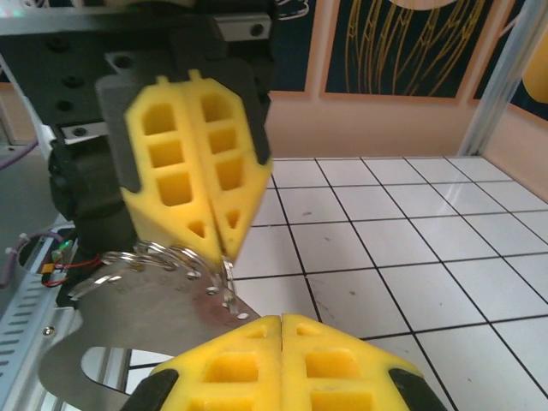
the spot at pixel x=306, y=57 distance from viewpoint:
64.7 cm
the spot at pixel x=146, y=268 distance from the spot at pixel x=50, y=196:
51.9 cm
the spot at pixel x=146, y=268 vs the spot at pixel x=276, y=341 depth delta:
2.7 cm
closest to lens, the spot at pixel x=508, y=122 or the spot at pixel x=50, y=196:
the spot at pixel x=50, y=196
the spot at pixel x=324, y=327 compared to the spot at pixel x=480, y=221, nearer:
the spot at pixel x=324, y=327
